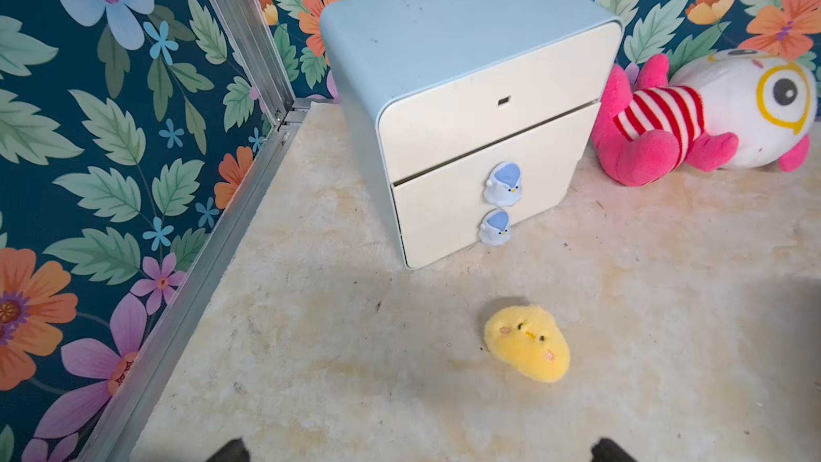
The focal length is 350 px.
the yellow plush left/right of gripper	right
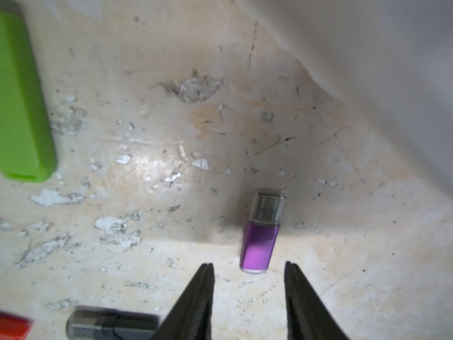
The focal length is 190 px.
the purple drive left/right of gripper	right
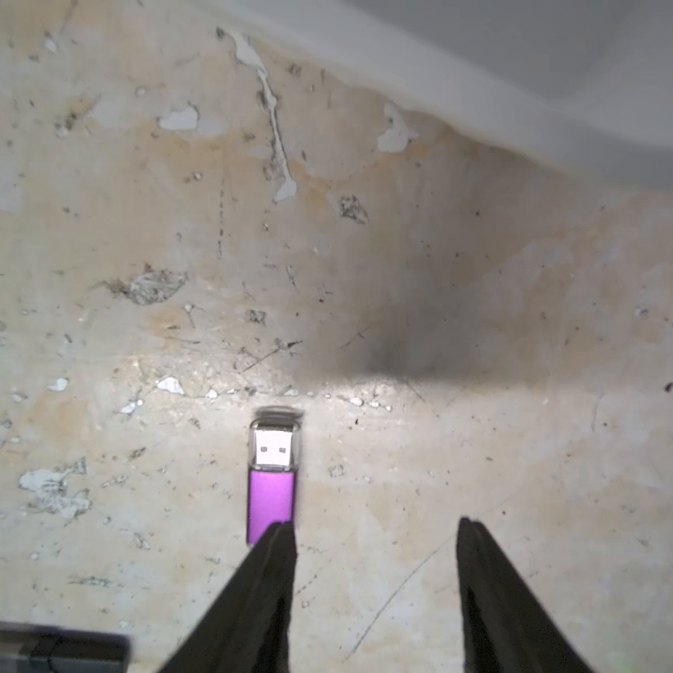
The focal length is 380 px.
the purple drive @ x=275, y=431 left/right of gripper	left
